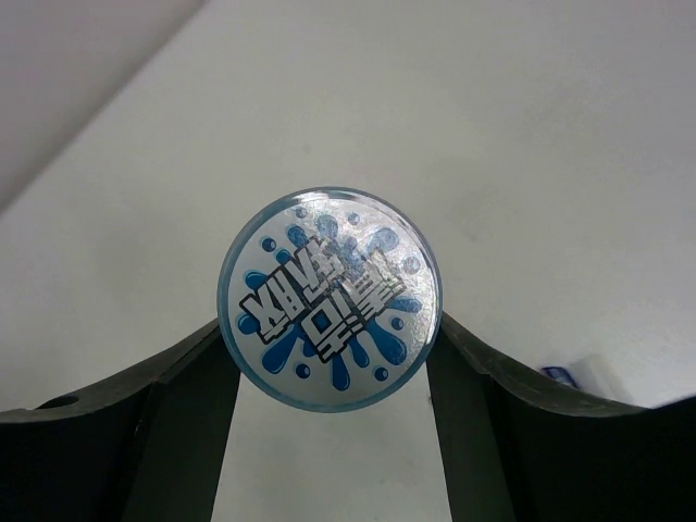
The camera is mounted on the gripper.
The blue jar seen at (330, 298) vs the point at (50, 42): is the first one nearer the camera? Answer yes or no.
Yes.

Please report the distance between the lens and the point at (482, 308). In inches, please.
About 10.2in.

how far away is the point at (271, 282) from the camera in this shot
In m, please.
That's 0.122m.

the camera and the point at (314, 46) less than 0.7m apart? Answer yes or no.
Yes.

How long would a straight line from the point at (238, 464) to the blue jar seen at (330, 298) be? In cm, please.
Estimated: 20.5cm.

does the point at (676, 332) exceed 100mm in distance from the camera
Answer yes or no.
Yes.

